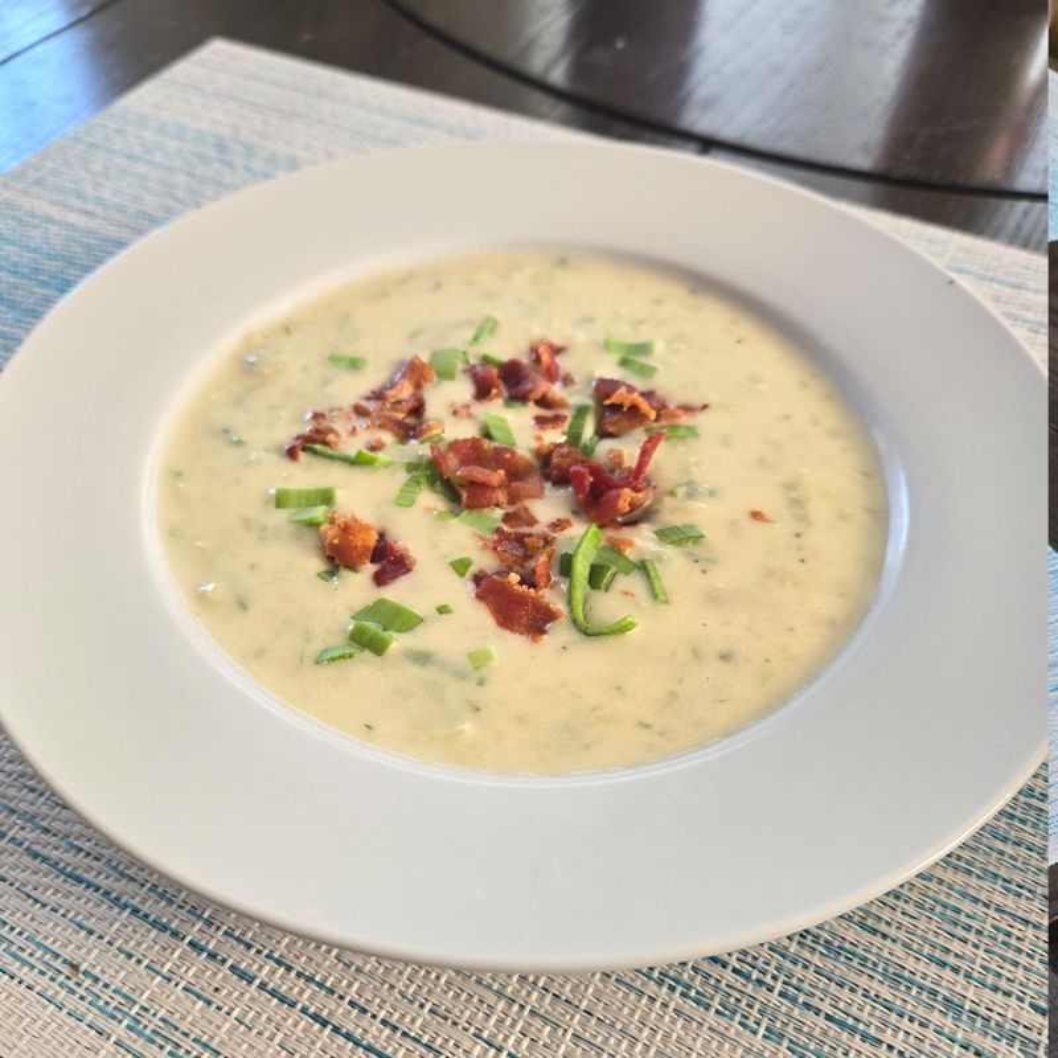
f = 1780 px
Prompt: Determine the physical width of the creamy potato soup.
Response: 17.0 centimetres

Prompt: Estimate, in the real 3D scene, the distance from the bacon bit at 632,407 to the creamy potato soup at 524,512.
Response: 4.7 centimetres

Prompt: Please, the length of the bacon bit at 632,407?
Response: 2.8 centimetres

